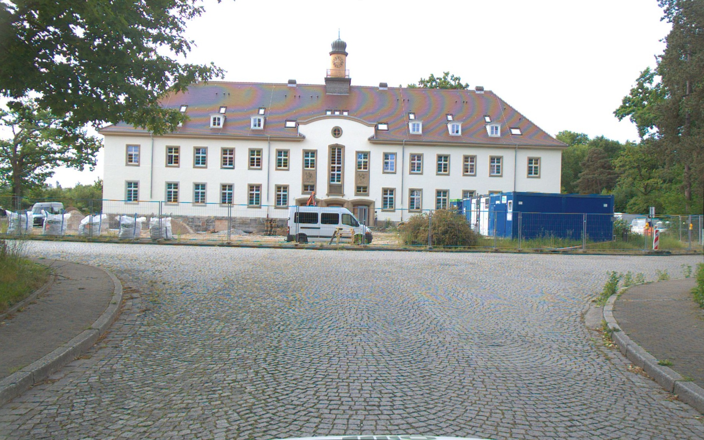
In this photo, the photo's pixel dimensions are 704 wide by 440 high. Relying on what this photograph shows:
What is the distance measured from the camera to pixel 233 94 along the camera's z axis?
231ft

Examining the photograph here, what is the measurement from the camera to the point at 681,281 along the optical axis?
52.3 ft

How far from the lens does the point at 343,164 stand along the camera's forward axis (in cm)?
6505

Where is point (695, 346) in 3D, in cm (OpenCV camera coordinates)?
(414, 151, 725)

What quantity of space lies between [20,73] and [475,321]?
7908mm

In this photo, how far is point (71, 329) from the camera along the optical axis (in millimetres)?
7501

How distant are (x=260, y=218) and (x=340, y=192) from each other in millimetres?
9117

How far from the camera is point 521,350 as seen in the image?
714 cm

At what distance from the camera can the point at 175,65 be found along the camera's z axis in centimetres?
1091

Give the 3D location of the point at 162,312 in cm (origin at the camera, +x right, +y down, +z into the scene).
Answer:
(-315, 148, 953)

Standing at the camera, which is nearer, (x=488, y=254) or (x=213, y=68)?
(x=213, y=68)

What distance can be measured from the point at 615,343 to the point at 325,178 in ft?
189

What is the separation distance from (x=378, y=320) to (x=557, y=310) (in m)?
3.76

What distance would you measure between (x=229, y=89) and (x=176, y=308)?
2542 inches

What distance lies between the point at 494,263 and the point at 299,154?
46.0m

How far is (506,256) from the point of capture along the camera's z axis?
25.1 meters

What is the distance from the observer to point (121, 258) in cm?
1996

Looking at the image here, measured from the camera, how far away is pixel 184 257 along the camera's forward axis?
804 inches

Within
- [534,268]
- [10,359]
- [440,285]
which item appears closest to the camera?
[10,359]

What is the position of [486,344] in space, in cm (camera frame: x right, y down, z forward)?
(160, 152, 739)

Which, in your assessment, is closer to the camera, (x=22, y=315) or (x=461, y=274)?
(x=22, y=315)

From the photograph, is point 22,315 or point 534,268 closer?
point 22,315

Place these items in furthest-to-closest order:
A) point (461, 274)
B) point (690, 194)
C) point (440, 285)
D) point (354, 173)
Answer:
point (354, 173) > point (690, 194) > point (461, 274) > point (440, 285)
